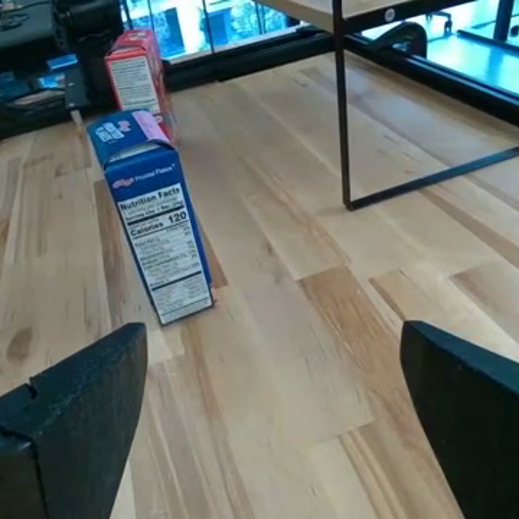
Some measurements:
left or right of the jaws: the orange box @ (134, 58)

left

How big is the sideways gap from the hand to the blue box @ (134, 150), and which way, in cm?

left by 6.5cm

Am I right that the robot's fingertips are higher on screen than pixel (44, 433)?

yep

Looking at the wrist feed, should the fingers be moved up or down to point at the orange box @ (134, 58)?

up

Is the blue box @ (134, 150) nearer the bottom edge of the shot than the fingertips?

nope

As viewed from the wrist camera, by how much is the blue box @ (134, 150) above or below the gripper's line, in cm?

up by 2.2cm

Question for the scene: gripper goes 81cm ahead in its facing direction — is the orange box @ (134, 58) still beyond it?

nope

